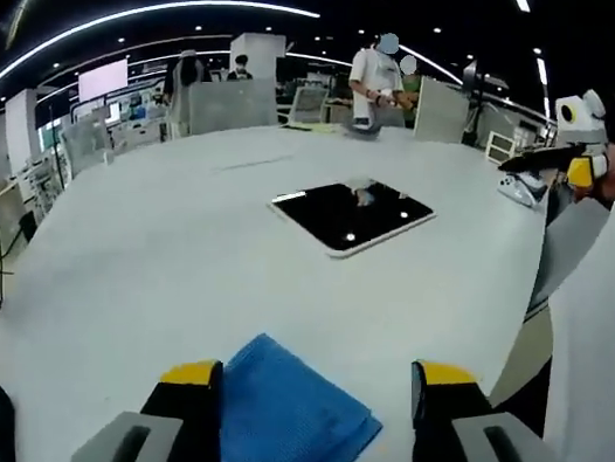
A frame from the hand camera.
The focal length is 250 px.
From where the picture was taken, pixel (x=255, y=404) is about 0.125 meters away.
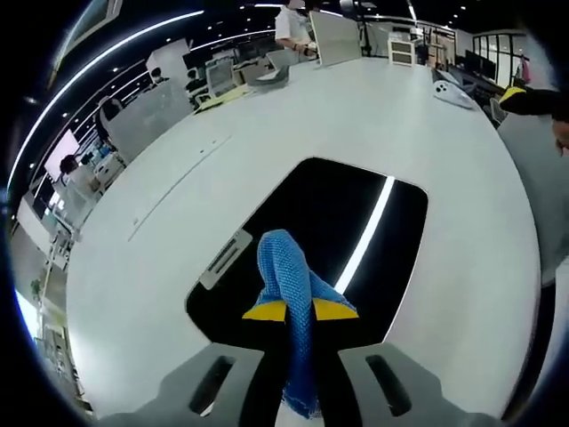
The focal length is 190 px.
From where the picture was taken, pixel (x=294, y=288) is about 0.105 meters away.
